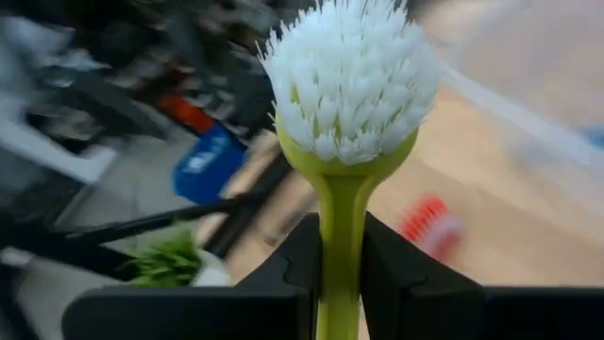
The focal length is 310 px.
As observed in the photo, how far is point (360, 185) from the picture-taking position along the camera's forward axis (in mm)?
82

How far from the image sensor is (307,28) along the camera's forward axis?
83 millimetres

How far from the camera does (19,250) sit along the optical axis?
416 mm

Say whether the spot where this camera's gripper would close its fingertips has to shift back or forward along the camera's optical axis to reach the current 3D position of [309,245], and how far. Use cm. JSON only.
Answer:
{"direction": "back", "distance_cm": 3.1}

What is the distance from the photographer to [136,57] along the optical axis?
0.777 feet

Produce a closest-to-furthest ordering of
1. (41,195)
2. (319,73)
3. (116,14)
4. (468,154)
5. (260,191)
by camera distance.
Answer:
(319,73) < (116,14) < (468,154) < (260,191) < (41,195)

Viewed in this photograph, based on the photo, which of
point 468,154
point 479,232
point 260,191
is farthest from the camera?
point 260,191

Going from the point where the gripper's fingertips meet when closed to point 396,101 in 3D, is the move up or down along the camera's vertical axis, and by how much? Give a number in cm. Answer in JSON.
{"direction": "up", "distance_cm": 3.6}

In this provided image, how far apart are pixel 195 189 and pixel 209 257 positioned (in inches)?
66.80

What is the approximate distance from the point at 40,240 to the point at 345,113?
1.725 ft

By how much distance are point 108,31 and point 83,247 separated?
36.3 cm

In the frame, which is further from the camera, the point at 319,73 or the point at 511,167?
the point at 511,167

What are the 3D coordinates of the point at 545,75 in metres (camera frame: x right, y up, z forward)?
(0.281, 0.112, 0.351)

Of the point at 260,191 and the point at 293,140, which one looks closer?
the point at 293,140

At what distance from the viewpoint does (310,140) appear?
0.262 feet

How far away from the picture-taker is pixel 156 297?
1.37 inches

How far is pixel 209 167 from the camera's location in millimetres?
2063

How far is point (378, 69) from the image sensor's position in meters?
0.078

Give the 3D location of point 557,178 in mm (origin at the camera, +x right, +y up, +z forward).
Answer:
(243, -7, 288)

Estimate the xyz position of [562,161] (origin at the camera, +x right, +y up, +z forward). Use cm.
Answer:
(25.1, 0.9, 29.3)

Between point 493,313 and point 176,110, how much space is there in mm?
2547

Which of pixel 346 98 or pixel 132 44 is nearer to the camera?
pixel 346 98

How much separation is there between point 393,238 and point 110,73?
0.247m

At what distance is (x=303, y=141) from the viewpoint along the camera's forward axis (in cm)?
8.1

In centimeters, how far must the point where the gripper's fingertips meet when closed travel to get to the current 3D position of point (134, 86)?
21.5

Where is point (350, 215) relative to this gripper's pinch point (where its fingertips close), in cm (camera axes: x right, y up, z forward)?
(0.2, 0.7, -2.7)
